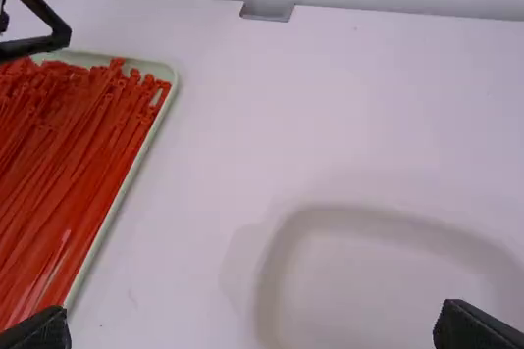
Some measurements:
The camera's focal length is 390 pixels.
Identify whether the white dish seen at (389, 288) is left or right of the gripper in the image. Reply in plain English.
The side of the gripper that the white dish seen at (389, 288) is on is the right.

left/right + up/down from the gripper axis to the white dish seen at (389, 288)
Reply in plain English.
The sideways and vertical offset from the gripper's axis to the white dish seen at (389, 288) is 10.6 centimetres right and 13.2 centimetres down.

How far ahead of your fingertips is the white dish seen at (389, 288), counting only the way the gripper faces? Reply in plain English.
Moving straight along its axis, the tool tip reaches the level of the white dish seen at (389, 288) after 16.5 centimetres.

